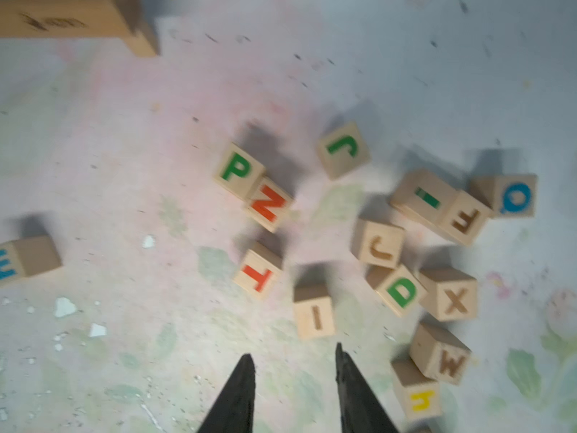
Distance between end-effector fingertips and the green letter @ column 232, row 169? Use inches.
4.9 in from the fingertips.
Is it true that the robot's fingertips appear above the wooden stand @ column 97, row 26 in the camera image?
No.
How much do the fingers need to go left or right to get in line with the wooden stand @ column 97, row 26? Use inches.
Probably 4.7 in left.
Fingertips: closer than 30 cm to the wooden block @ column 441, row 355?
yes
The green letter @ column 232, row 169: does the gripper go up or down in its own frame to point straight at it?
Shift up.
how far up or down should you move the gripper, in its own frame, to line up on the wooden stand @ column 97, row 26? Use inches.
Move the gripper 4.8 in up.
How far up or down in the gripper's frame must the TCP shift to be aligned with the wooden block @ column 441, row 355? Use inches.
Move 3.3 in down.
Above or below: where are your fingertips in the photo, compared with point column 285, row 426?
In the photo, the fingertips are above point column 285, row 426.
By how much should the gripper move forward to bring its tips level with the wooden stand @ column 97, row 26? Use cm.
Roughly 12.0 cm.
